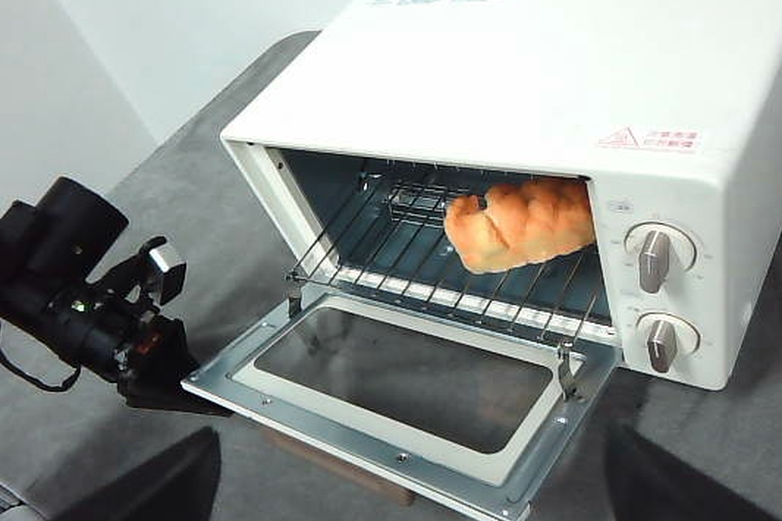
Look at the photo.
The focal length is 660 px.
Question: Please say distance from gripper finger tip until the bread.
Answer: Looks like 0.330 m.

